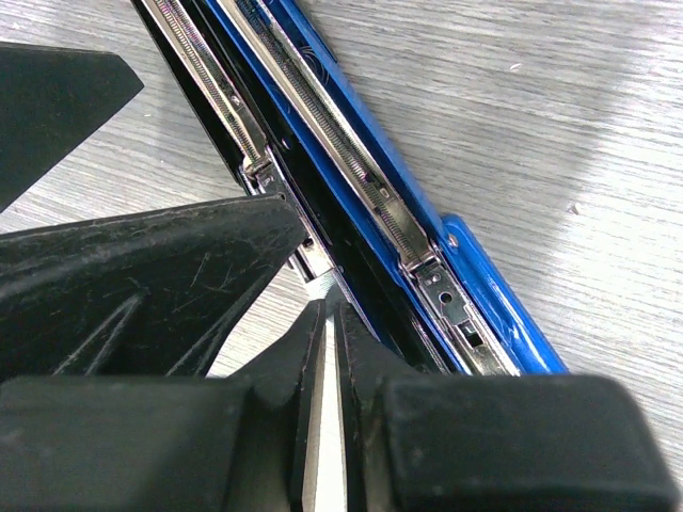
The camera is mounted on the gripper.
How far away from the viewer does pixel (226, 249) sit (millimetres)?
81
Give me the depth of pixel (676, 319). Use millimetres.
148
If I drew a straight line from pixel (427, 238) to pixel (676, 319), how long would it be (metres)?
0.094
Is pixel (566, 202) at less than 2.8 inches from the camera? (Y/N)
N
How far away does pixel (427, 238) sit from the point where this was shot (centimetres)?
14.7
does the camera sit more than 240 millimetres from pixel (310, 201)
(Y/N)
N
